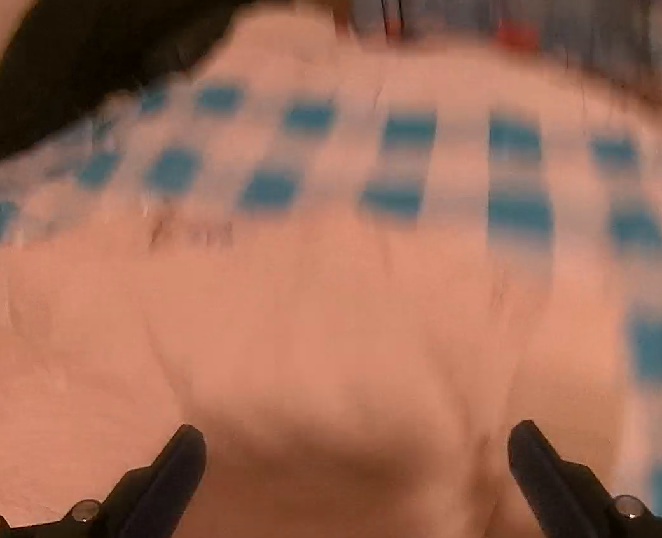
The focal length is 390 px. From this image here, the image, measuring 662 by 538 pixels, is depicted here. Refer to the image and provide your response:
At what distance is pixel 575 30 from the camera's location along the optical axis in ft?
1.683

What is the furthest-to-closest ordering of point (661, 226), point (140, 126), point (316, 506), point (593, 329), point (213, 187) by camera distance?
point (140, 126) → point (213, 187) → point (661, 226) → point (593, 329) → point (316, 506)

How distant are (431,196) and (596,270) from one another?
0.499 ft

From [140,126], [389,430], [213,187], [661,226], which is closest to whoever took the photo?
[389,430]

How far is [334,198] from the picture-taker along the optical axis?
0.346 metres

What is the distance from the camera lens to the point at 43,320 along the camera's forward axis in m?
0.240

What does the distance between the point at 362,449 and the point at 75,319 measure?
22.0 centimetres

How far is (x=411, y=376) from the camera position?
190 mm

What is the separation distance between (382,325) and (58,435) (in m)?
0.205

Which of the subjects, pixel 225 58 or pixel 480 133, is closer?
pixel 480 133

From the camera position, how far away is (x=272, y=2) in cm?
54.1

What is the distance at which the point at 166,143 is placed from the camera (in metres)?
0.385

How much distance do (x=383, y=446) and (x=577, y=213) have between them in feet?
0.846

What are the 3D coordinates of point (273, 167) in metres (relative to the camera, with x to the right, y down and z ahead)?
(-0.057, -0.101, 0.376)

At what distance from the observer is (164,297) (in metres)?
0.251

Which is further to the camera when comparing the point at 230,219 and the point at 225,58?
the point at 225,58

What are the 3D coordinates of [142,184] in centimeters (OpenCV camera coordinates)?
(-18.9, -9.0, 35.6)

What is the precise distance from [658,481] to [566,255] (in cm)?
18.0

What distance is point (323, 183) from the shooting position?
1.184ft

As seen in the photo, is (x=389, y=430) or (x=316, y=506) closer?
(x=316, y=506)

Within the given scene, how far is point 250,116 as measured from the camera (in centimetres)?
40.7

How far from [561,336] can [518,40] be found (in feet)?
2.055

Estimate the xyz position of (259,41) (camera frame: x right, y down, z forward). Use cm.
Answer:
(-10.7, -33.4, 49.4)
